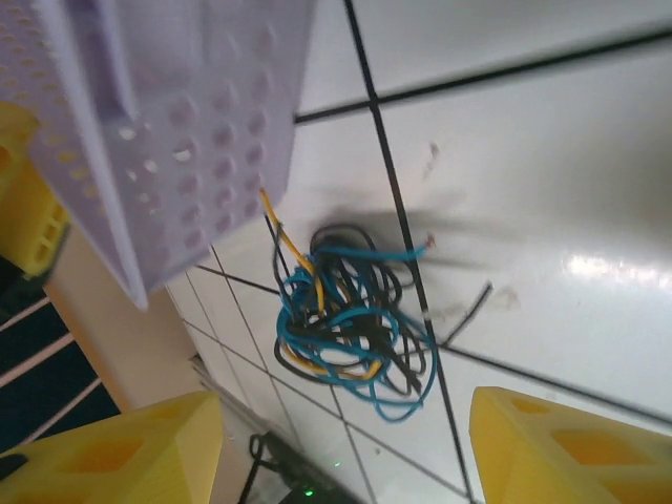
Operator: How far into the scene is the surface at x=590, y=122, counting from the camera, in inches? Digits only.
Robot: 3.7
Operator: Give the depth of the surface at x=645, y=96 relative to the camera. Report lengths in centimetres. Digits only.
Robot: 8.5
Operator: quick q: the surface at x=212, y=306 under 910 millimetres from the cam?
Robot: yes
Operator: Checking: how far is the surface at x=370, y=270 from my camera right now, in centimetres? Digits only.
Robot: 16.8
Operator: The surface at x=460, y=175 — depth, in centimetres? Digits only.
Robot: 12.6
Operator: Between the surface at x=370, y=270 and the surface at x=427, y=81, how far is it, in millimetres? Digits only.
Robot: 76
